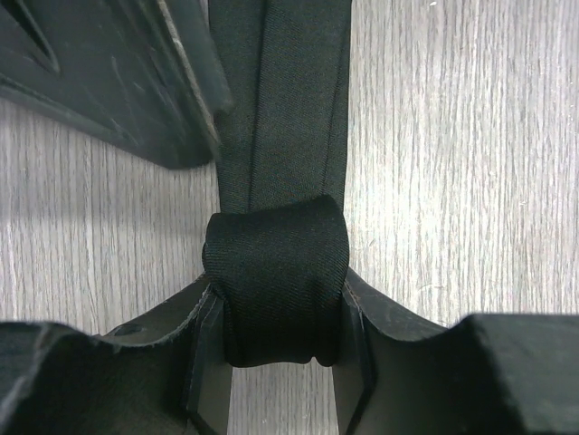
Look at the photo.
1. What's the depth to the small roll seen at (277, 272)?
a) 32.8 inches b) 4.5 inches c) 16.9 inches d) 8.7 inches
b
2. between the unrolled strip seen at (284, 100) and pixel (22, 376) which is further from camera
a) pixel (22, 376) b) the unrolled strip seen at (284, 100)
b
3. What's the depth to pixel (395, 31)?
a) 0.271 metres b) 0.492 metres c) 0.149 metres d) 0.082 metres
c
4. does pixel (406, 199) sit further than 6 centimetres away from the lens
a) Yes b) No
a
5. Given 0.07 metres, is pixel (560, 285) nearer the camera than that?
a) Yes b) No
b
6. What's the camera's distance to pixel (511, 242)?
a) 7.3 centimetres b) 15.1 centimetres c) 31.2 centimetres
b
